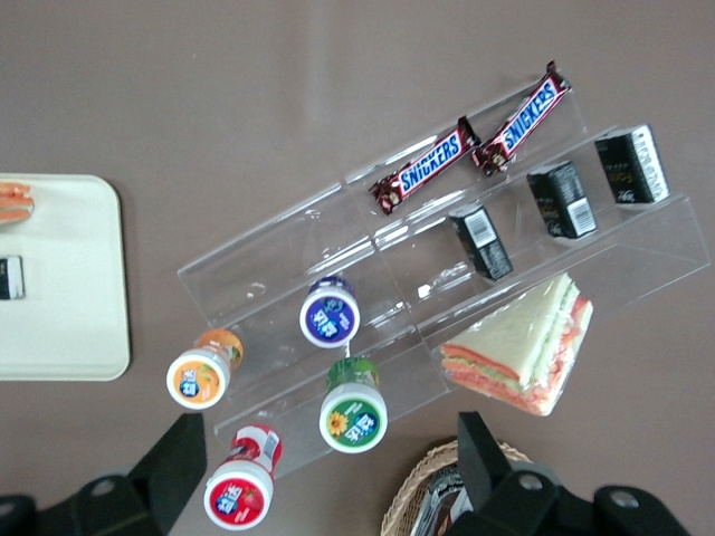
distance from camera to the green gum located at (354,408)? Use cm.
34.6 cm, roughly.
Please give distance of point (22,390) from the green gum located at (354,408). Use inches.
Best guess: 20.0 in.
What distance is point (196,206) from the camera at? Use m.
0.544 m or so.
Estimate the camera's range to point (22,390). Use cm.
That's 57.5 cm.
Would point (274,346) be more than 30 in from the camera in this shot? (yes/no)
no
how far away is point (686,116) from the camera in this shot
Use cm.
About 53.8 cm from the camera.
